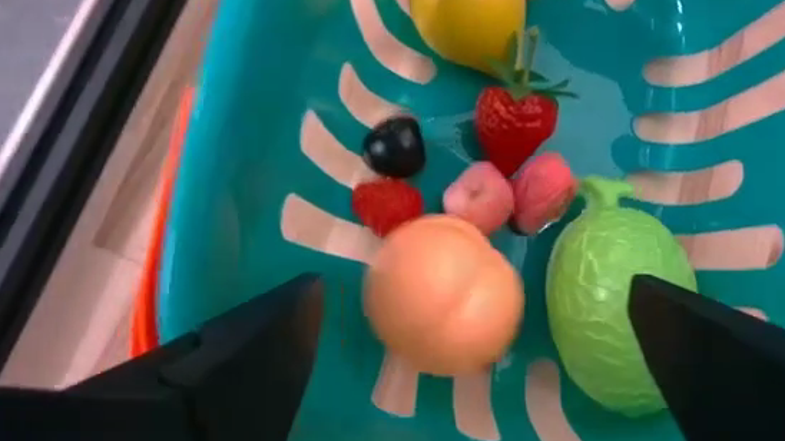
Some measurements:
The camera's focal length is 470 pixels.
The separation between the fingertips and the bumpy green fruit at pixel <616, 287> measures 0.048 m.
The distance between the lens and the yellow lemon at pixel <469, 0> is 0.170 m.
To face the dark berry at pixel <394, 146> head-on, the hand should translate 0.026 m left and 0.019 m up.
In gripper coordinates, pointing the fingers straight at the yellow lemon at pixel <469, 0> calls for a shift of 0.001 m right and 0.070 m up.
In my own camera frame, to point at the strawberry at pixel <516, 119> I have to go up.
